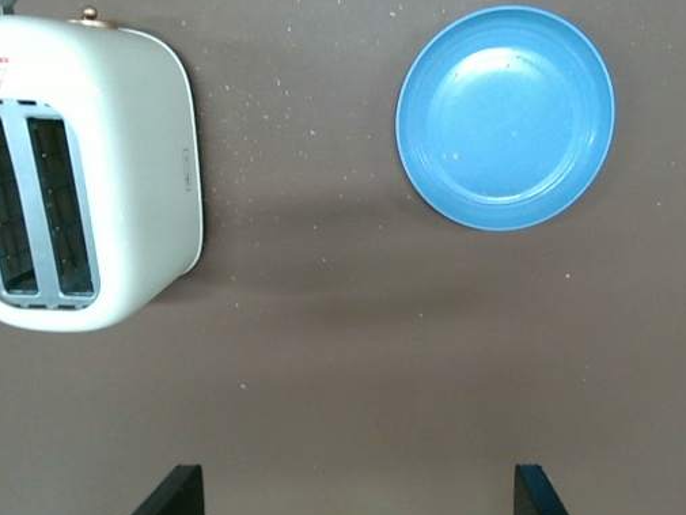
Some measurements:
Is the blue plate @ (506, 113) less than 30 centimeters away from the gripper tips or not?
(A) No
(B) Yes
(A) No
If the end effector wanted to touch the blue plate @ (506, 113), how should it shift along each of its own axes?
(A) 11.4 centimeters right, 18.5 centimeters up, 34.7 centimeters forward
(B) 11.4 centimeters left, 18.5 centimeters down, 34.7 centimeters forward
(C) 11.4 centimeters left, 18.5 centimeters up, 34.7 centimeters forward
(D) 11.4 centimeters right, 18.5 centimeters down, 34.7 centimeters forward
(A) 11.4 centimeters right, 18.5 centimeters up, 34.7 centimeters forward
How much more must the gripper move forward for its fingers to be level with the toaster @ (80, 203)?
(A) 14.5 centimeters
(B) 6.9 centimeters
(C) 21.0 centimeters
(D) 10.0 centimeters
(C) 21.0 centimeters
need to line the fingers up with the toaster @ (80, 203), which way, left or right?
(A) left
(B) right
(A) left
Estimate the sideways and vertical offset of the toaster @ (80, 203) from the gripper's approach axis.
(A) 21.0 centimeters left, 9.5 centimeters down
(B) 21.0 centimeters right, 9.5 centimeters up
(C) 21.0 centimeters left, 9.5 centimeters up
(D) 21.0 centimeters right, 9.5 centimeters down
(C) 21.0 centimeters left, 9.5 centimeters up
